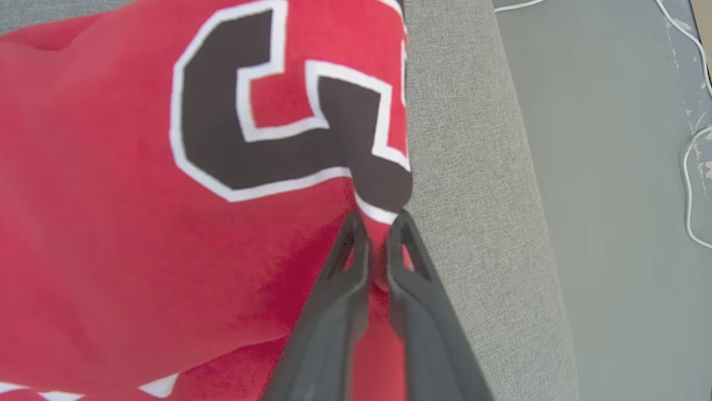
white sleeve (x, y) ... not in the image
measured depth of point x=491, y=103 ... 27.8 cm
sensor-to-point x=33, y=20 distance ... 20.0 cm
